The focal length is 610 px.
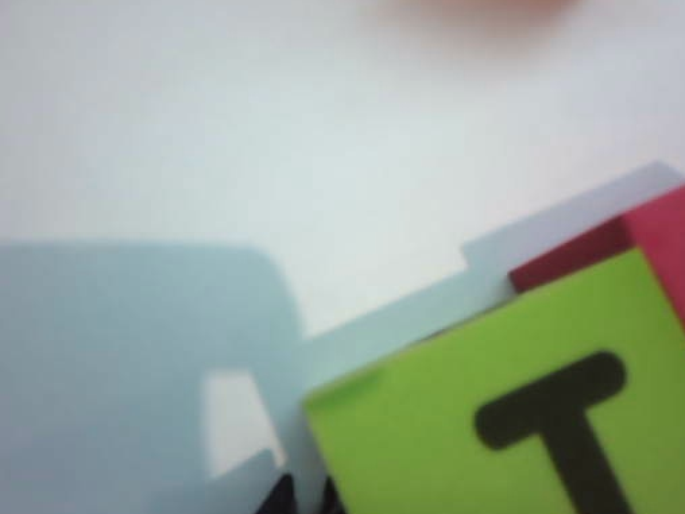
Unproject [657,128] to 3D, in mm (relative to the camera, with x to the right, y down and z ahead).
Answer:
(73, -30, 140)

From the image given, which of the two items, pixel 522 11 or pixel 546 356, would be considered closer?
pixel 546 356

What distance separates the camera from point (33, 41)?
13.8 centimetres

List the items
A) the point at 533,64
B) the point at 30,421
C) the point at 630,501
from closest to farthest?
the point at 630,501
the point at 30,421
the point at 533,64

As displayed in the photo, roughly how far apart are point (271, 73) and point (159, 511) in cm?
9.4

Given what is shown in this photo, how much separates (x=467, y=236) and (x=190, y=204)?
0.060 m

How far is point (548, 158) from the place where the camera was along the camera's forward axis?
137 mm

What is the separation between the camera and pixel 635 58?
0.470 ft

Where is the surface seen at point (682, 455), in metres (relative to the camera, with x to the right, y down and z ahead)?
(0.041, 0.024, 0.072)

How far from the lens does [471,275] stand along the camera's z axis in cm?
13.1

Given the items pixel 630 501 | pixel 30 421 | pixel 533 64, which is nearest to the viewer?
pixel 630 501

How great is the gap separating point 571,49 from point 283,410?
4.15 inches

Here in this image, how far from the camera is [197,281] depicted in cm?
12.8

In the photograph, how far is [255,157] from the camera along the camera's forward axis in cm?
13.4

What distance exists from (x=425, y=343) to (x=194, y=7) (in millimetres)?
104

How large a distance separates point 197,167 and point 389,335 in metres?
0.054

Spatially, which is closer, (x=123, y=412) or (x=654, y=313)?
(x=654, y=313)

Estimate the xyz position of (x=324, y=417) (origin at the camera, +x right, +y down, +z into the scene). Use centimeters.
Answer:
(-0.2, 1.9, 7.3)

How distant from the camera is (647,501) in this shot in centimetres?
7.1

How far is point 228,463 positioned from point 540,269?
0.231ft

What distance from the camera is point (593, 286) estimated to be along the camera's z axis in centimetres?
7.6

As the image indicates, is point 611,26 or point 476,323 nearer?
point 476,323

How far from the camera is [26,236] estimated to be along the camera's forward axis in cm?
12.9
